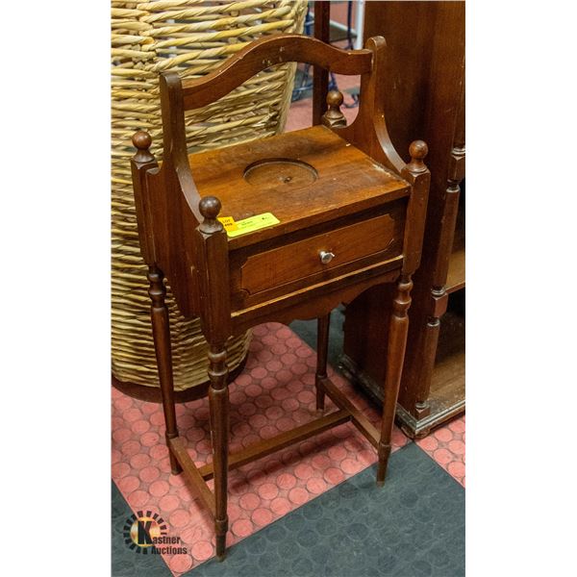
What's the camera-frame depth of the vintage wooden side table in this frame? Around 5.5 ft.
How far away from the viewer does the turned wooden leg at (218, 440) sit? Around 5.9 ft.
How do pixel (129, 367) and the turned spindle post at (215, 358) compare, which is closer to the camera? The turned spindle post at (215, 358).
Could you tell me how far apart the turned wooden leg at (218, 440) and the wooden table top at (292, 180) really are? Around 1.5 ft.
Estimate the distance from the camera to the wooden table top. Around 5.7 ft.
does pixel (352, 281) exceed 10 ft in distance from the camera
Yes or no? No.
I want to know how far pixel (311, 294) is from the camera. Around 5.6 ft.
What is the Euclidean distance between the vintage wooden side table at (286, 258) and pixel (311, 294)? Around 0.3 ft.
